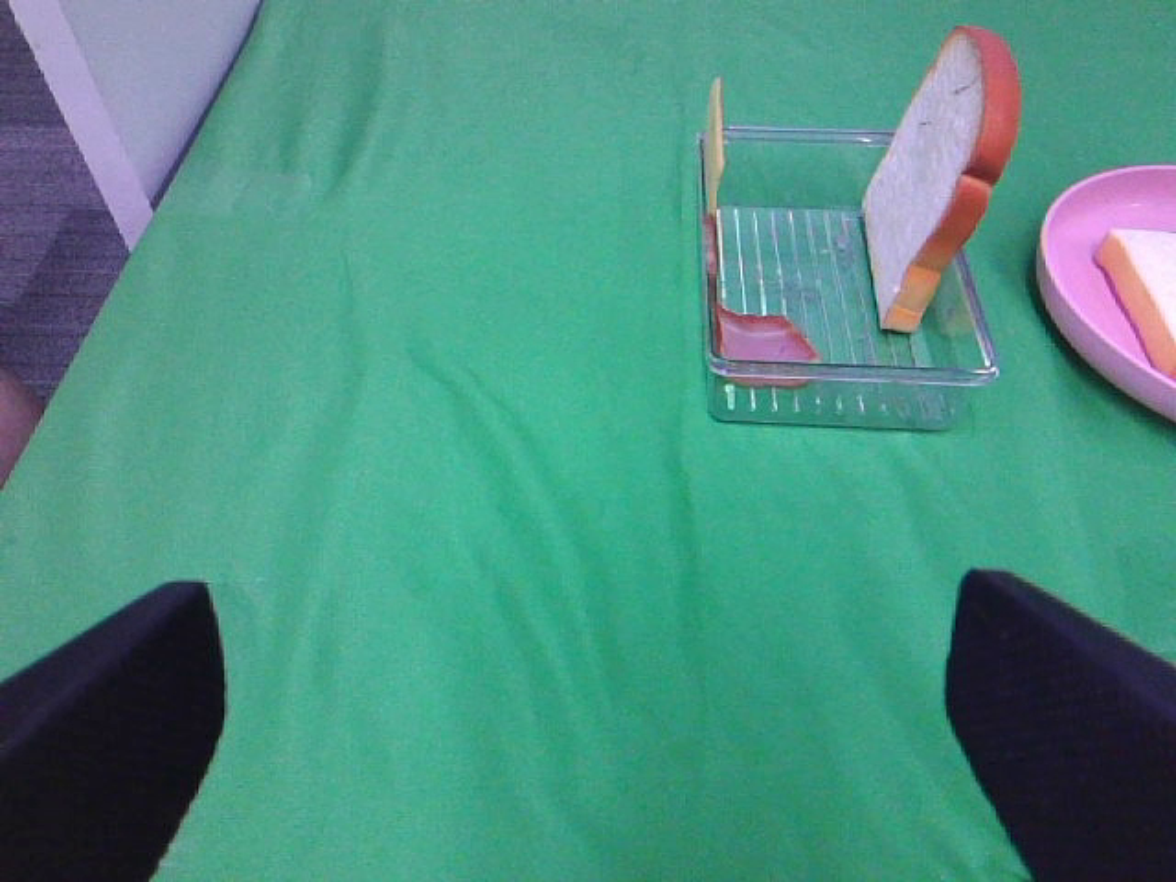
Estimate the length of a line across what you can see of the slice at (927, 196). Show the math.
Real span ≈ 13.8 cm
Edges: (877, 297), (1004, 42)
Span in the image = √((1004 − 877)² + (297 − 42)²) = 285 px
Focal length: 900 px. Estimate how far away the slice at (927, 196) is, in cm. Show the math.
Distance = focal length × real span ÷ span in the image = 900 × 13.8 ÷ 285 = 43.6 cm
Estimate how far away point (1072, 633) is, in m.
0.099
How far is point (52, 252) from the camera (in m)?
1.472
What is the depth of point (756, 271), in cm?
53.1
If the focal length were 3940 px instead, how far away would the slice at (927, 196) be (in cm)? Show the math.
Distance = focal length × real span ÷ span in the image = 3940 × 13.8 ÷ 285 = 190.8 cm
